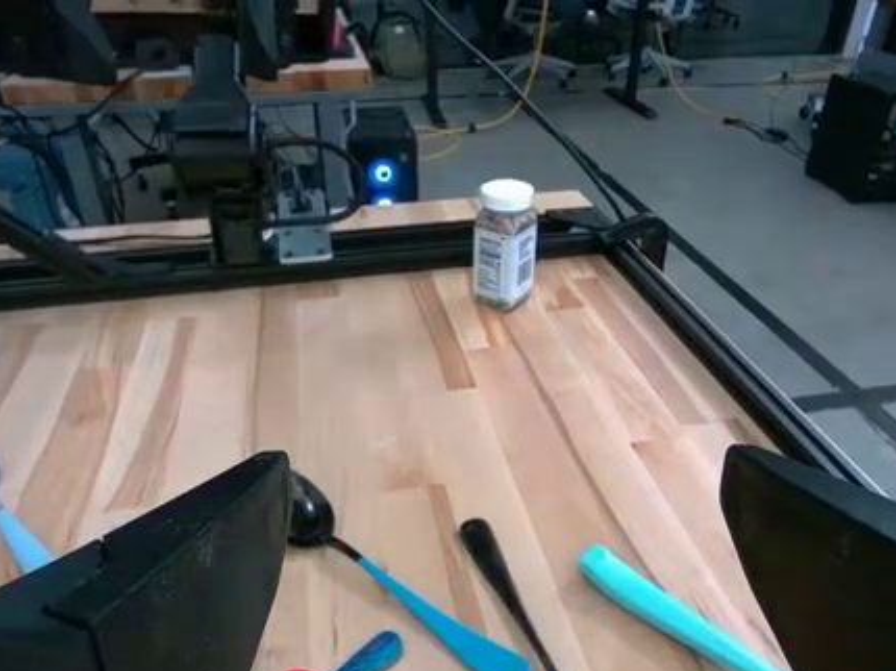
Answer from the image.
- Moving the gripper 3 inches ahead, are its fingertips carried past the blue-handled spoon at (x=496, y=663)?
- Nope.
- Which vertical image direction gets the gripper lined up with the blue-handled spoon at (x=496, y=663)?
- Down.
